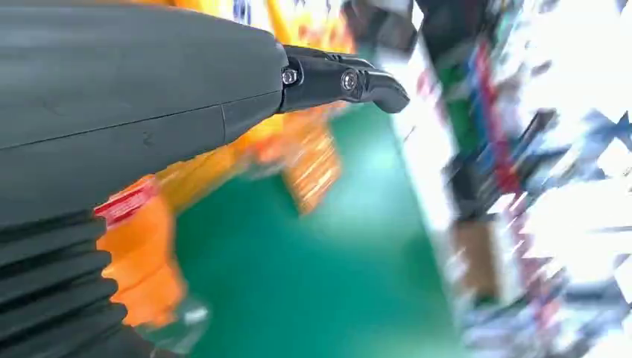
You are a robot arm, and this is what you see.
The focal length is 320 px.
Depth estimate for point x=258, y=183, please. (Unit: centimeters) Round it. 37 centimeters.
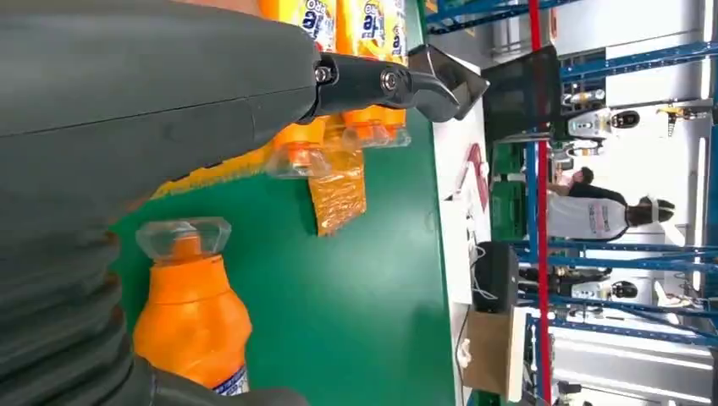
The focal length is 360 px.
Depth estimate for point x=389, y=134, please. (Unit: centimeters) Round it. 48 centimeters.
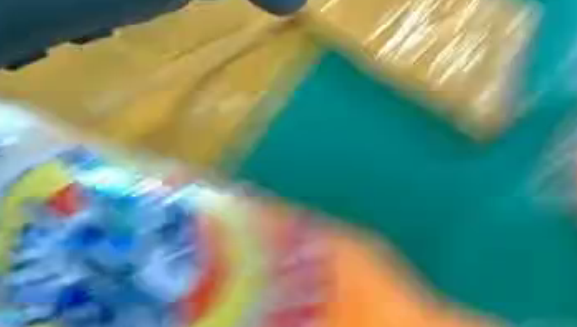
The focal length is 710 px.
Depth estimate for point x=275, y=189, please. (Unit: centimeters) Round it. 31 centimeters.
